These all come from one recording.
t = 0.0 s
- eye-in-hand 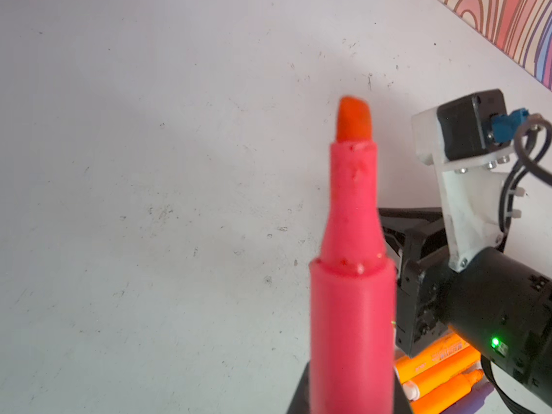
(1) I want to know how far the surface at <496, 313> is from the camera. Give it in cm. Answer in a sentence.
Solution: The depth is 16.2 centimeters.
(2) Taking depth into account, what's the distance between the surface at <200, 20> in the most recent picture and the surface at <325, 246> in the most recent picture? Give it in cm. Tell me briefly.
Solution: About 30.0 centimeters, straight-line.
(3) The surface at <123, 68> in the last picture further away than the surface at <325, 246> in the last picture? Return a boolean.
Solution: True
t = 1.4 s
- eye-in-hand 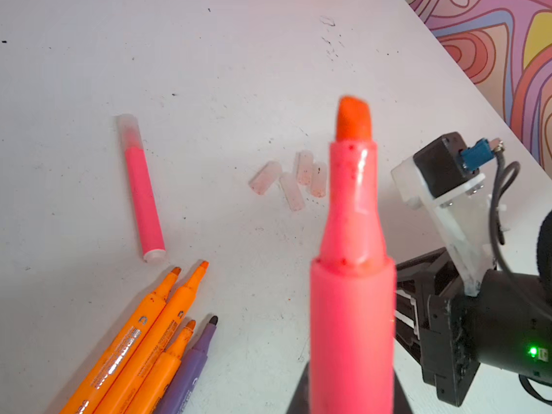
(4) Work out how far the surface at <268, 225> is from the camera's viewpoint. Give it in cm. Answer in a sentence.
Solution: I'd say 32.9 centimeters.
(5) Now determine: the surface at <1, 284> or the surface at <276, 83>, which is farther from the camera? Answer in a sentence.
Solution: It's the surface at <276, 83>.
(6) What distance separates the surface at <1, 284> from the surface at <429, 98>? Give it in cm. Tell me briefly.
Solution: ~55.3 centimeters
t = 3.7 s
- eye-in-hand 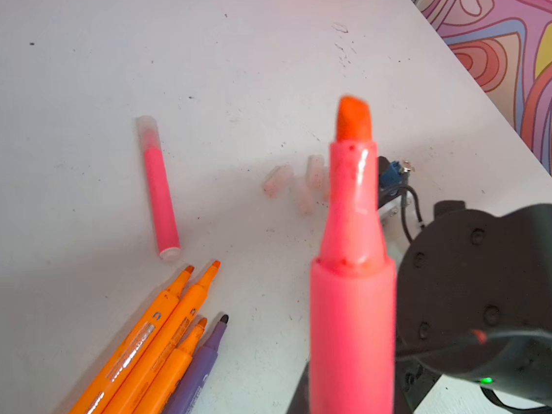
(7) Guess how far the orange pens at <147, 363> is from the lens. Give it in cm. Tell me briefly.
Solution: Close to 24.5 centimeters.
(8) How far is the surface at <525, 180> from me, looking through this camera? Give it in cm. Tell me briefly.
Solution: Roughly 48.7 centimeters.
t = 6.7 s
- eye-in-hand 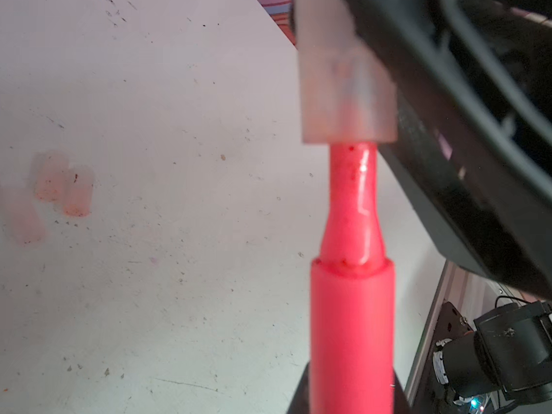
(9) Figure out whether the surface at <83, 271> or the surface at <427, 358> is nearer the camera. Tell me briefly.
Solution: the surface at <83, 271>
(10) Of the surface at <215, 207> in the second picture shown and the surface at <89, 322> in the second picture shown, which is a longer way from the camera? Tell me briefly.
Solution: the surface at <215, 207> in the second picture shown
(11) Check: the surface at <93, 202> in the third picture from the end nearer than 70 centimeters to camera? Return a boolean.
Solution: True
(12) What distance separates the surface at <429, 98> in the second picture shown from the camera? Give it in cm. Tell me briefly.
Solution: Depth: 51.6 centimeters.
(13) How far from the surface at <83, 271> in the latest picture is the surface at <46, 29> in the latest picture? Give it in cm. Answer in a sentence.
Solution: They're about 23.7 centimeters apart.
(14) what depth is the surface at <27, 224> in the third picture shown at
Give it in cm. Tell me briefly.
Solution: 28.4 centimeters or so.
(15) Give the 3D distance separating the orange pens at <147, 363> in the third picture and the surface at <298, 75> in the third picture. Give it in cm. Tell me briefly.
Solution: About 35.3 centimeters.
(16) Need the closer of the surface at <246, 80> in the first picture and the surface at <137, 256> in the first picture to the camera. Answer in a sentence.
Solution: That's the surface at <137, 256> in the first picture.
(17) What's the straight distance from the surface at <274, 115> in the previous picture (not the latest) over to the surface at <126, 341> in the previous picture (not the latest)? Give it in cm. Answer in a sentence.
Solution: They're about 26.0 centimeters apart.
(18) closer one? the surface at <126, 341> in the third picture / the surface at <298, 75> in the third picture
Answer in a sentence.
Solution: The nearer one is the surface at <126, 341> in the third picture.
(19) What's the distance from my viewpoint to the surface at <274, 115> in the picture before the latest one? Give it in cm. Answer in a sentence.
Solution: It's about 40.1 centimeters away.
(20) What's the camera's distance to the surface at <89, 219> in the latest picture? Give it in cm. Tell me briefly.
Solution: Looks like 29.4 centimeters.
